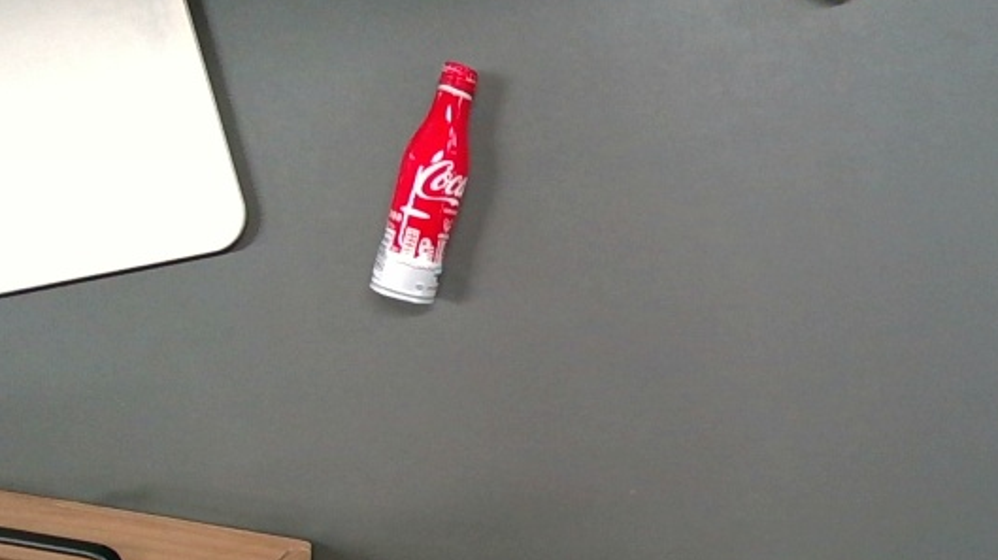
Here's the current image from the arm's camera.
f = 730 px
**In the real world, how long is the bottle at pixel x=434, y=168 (mm)? Return JSON.**
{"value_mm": 186}

**Need depth of the bottle at pixel x=434, y=168 from the camera. (Unit: mm) Return JSON.**
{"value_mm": 553}

**Hey, how wide's the bottle at pixel x=434, y=168 (mm)? Return JSON.**
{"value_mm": 50}

